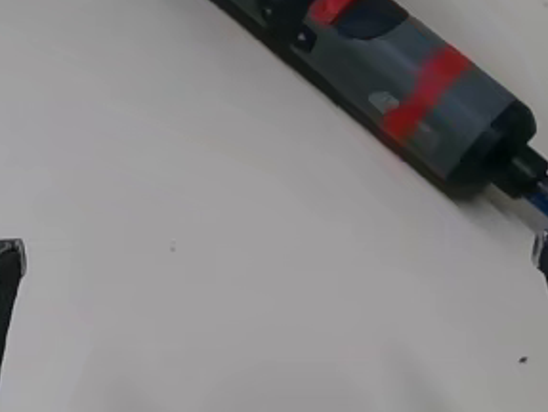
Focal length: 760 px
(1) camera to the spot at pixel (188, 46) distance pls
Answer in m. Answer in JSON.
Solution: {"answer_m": 0.270}
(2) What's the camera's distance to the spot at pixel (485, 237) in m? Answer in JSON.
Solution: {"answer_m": 0.254}
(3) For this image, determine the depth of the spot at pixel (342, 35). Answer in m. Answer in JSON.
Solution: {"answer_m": 0.241}
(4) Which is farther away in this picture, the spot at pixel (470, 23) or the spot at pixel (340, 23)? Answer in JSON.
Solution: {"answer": "spot at pixel (470, 23)"}
